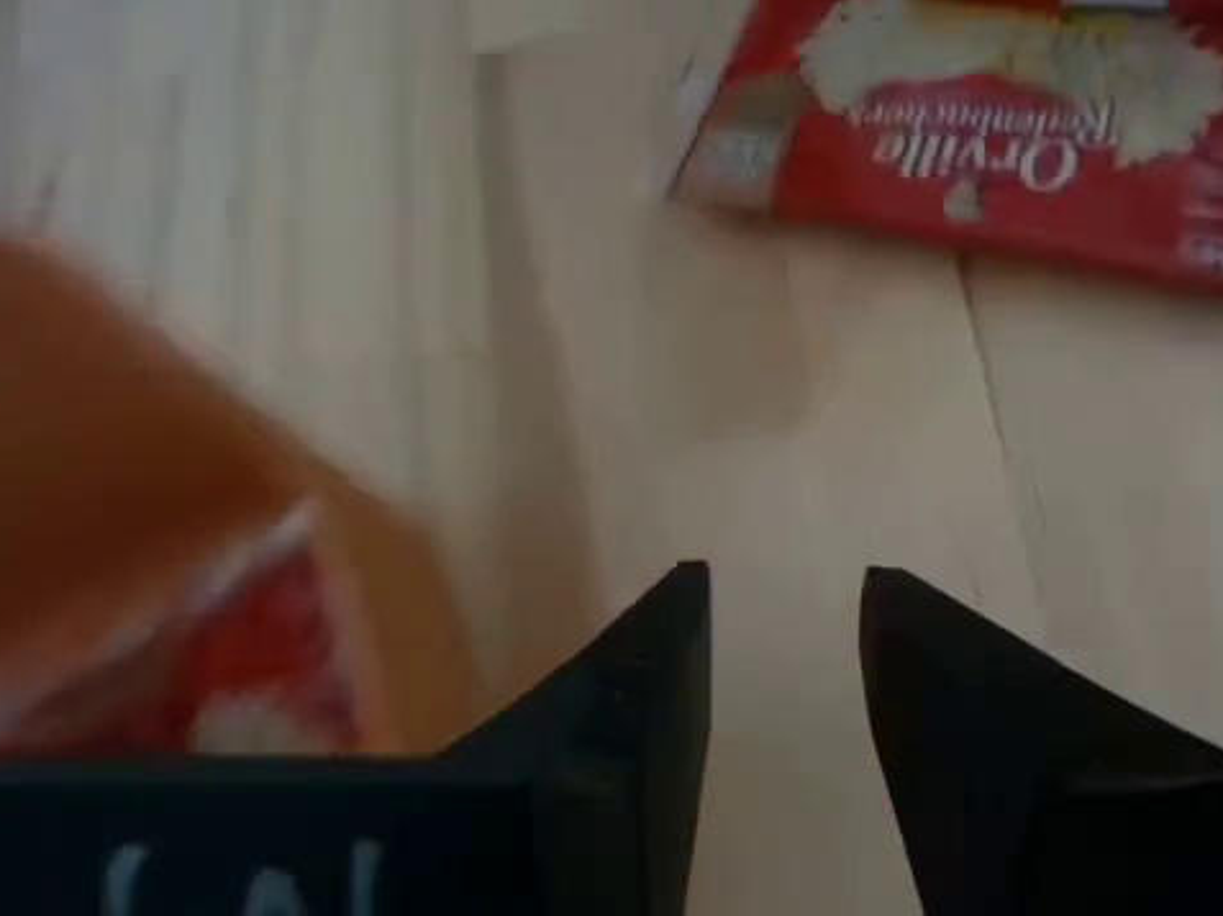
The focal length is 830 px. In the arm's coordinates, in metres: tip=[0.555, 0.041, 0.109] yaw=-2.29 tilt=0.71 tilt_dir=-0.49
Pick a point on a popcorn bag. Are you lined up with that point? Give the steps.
Popcorn bag: pixel (1080, 142)
Where the gripper would land if lowered straight down: (848, 677)
Offset right in the image ≈ 0.074 m
Offset up in the image ≈ 0.142 m
Image right, in the arm's axes = (cos(yaw), sin(yaw)) = (cos(-2.29), sin(-2.29)) = (-0.659, -0.752)
Image up, in the arm's axes = (-sin(yaw), cos(yaw)) = (0.752, -0.659)
Move = offset right × image right + offset up × image up = 0.074 × (-0.659, -0.752) + 0.142 × (0.752, -0.659) = (0.058, -0.149) m
Goal = tip + move = (0.555, 0.041) + (0.058, -0.149) = (0.613, -0.108) m
Distance to move = √(0.058² + (-0.149)²) = 0.160 m
Lined up (within 0.02 m)? 0.160 ≥ 0.02, so no
